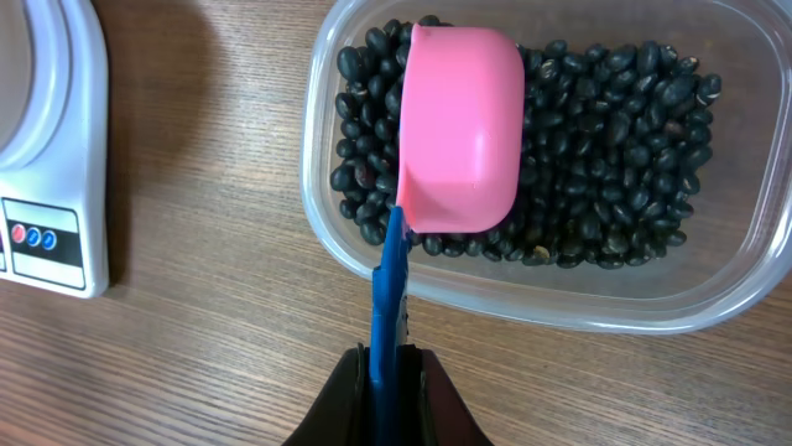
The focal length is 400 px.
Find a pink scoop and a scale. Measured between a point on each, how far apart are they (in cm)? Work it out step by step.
Pink scoop: at (460, 138), depth ≈ 12.1 cm
Scale: at (53, 53), depth ≈ 22.6 cm
Gap in the image plane ≈ 22.5 cm
Depth gap = 22.6 − 12.1 = 10.5 cm
Straight-line distance = √(gap in the image plane² + depth gap²) = √(22.5² + 10.5²) = 24.8 cm
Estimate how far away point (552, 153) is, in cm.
17.7
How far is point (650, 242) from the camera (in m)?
0.156
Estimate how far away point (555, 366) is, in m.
0.206
